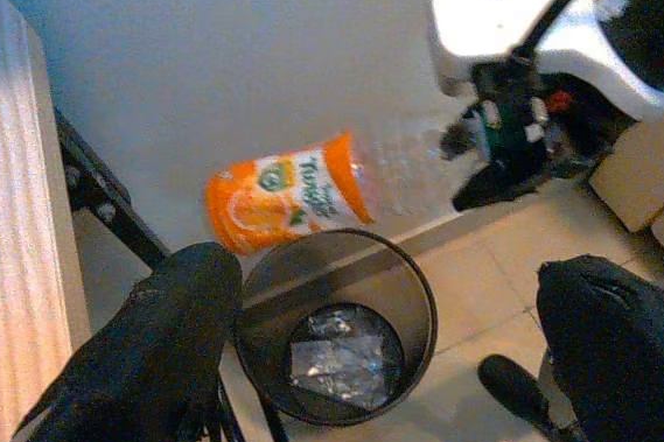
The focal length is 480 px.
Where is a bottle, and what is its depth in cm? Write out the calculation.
Location: (291, 198)
Edges: (331, 139), (348, 225)
Apparent size = √((348 - 331)² + (225 - 139)²) = 88 px
Physical size ≈ 5.0 cm
Distance from the camera = focal length × physical size / apparent size = 480 × 5.0 / 88 = 27.3 cm
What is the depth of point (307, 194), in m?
0.270
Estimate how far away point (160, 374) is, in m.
0.065
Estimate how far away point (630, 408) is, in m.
0.072
